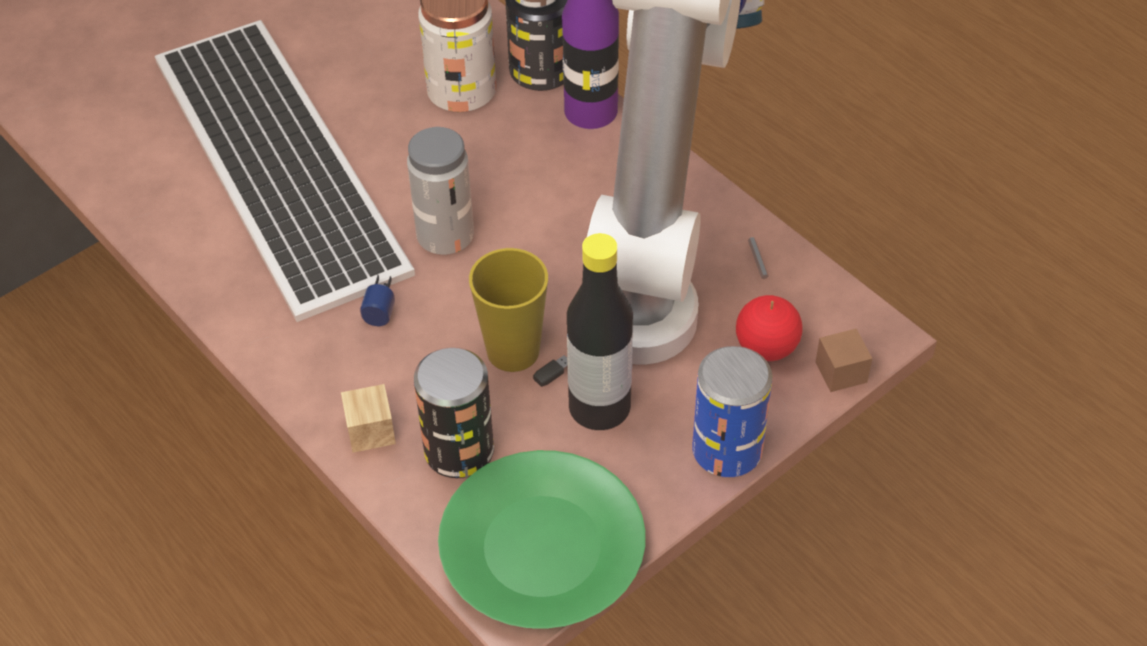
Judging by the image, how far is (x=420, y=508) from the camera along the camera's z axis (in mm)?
1535

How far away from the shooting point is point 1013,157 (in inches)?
111.59

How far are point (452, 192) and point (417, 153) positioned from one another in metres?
0.053

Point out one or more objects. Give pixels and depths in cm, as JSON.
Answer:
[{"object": "can", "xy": [731, 411], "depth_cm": 146.6}, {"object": "plate", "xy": [541, 539], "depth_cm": 150.9}]

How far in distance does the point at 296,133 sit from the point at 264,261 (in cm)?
17.6

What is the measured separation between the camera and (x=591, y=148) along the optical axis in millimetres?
1824

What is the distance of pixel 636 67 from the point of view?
4.831 ft

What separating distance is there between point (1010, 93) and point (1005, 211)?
286mm

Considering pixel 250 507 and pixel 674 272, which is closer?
pixel 674 272

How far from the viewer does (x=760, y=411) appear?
4.862 feet

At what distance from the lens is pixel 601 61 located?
176.7 centimetres

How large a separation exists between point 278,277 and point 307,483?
0.798 m

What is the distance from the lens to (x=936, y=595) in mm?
2309

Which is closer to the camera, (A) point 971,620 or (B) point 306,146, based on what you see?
(B) point 306,146

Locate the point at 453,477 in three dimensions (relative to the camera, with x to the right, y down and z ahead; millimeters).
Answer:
(-111, 143, 1549)

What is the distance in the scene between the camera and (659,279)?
1547 mm

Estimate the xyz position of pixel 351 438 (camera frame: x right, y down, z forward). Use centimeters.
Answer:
(-20.7, 10.7, 155.7)

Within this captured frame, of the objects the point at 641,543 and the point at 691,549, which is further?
the point at 691,549
